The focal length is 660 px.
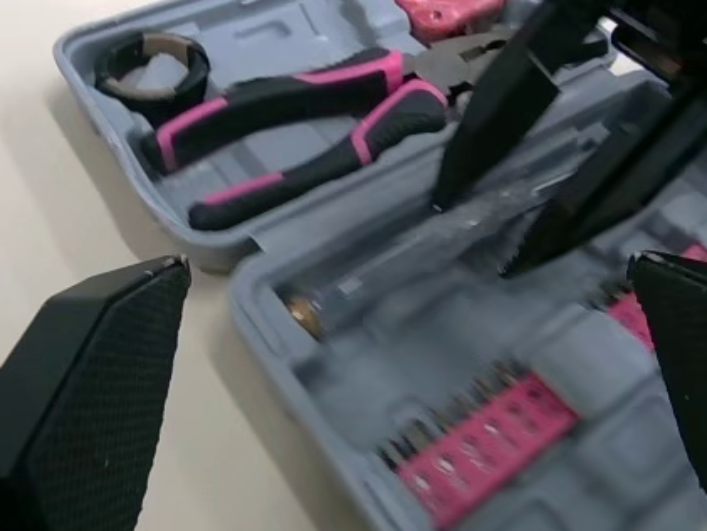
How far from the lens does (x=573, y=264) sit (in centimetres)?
19.5

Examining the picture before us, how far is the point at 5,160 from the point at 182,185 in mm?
62

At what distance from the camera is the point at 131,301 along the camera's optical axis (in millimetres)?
79

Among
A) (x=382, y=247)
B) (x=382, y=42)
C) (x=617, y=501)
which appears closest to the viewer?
(x=617, y=501)

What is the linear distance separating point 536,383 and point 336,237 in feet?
0.216

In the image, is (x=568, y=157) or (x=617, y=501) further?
(x=568, y=157)

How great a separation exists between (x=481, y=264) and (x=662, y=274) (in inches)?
3.98

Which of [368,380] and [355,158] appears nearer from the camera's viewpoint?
[368,380]

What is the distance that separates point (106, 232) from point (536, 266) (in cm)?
13.0

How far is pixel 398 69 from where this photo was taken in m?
0.231

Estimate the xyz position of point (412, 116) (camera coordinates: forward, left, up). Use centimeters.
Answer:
(21.5, -1.9, 4.9)

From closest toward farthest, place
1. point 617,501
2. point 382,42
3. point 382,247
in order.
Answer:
point 617,501 < point 382,247 < point 382,42

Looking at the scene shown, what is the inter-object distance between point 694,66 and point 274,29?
6.30 inches

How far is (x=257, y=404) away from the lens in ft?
0.573

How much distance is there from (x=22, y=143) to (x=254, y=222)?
97mm

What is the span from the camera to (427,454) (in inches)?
6.04

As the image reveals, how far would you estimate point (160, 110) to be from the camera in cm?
22.4

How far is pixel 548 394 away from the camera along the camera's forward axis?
0.165 m

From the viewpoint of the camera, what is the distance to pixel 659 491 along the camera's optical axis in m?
0.156

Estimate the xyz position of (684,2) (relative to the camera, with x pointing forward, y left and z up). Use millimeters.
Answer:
(138, -72, 57)

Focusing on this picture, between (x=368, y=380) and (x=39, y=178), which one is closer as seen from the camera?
(x=368, y=380)

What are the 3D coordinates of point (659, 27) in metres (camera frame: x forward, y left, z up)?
(0.145, -0.070, 0.054)

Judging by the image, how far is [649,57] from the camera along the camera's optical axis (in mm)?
160
